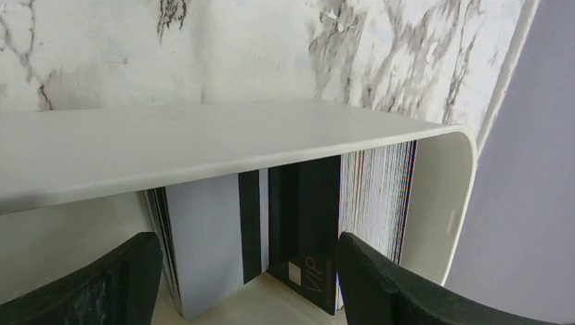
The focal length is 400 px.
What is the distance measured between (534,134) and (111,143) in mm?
406

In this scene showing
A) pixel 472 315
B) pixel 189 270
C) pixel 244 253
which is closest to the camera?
pixel 472 315

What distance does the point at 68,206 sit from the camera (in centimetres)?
14.2

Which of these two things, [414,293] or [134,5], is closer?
[414,293]

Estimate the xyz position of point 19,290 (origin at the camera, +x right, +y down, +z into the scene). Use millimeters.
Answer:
(-98, 46, 137)

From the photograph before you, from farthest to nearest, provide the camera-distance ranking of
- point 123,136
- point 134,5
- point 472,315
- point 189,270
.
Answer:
point 189,270 → point 134,5 → point 123,136 → point 472,315

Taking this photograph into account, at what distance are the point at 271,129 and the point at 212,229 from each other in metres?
0.059

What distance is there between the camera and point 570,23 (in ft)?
1.263

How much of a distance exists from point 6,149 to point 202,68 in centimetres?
9.0

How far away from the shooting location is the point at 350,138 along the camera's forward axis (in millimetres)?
129

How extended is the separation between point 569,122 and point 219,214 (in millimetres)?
355

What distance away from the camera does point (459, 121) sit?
13.76 inches

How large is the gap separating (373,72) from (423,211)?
0.326ft

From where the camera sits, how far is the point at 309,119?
0.157 meters

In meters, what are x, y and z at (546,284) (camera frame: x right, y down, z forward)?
(0.237, 0.112, 0.375)

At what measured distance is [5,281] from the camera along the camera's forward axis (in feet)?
0.437

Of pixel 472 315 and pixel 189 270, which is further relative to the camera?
pixel 189 270

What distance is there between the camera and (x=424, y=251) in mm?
189

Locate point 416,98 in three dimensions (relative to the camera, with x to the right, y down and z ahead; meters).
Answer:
(0.090, -0.044, 0.292)

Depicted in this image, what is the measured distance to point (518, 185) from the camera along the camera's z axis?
0.402 meters

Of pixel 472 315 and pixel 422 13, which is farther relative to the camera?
pixel 422 13

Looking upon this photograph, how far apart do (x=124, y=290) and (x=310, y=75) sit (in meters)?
0.144

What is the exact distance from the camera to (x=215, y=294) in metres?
0.183
